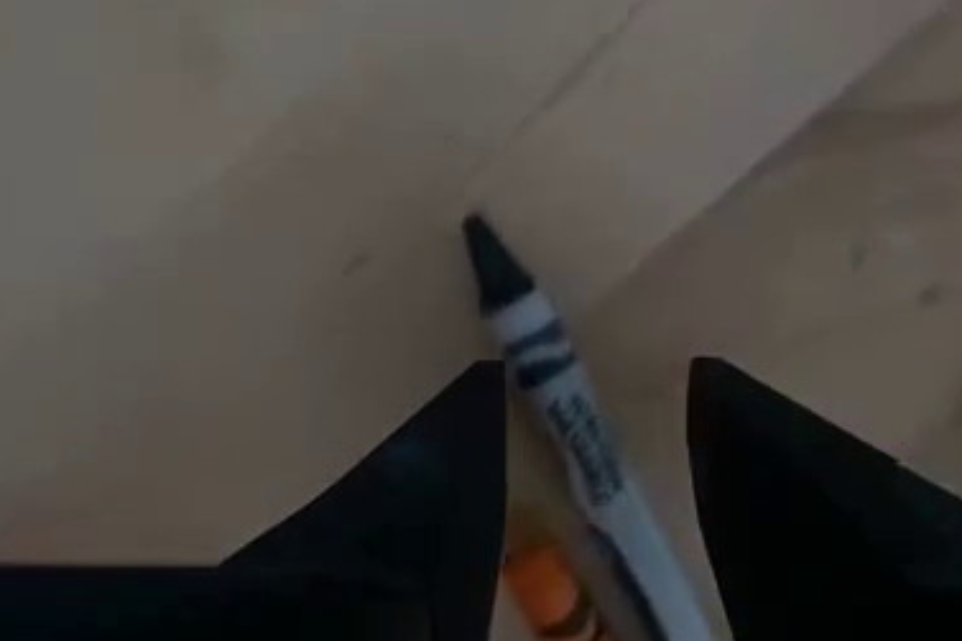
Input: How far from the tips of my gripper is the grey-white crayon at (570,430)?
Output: 6 millimeters
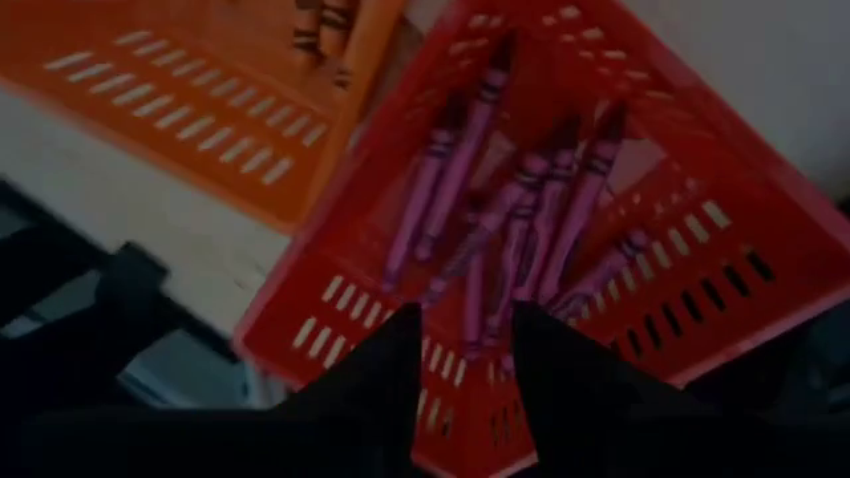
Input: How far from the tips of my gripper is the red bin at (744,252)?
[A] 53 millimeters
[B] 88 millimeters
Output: B
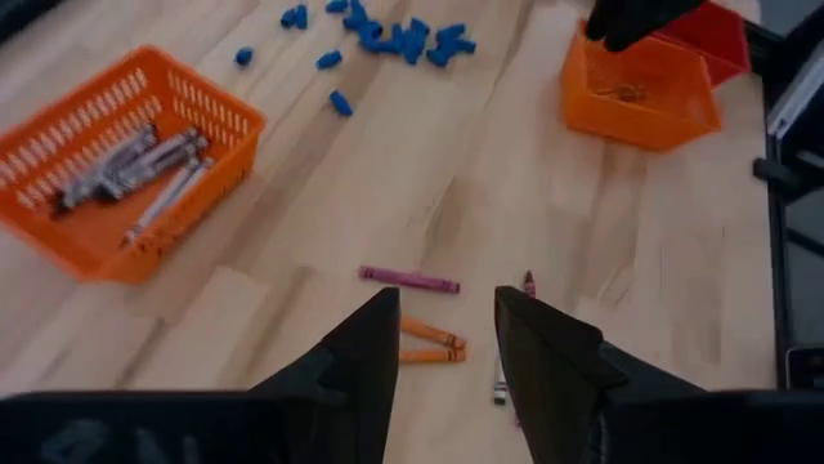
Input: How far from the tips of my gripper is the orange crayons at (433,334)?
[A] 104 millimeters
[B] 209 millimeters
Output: B
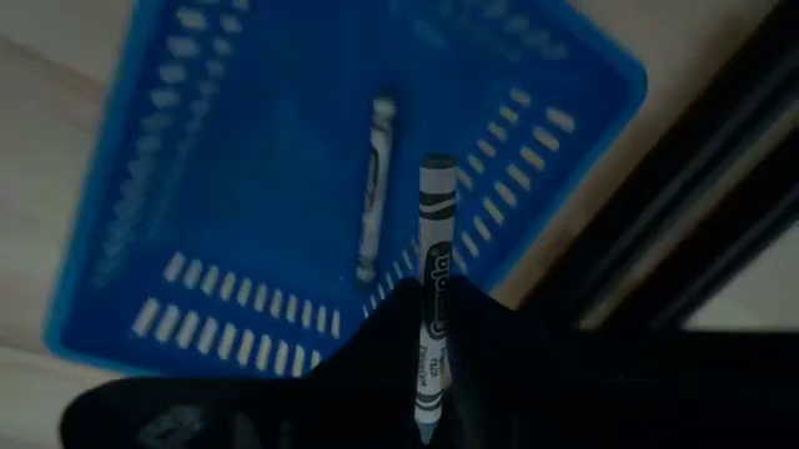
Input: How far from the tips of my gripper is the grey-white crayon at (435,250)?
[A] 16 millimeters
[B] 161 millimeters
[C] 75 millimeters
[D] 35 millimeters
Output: A
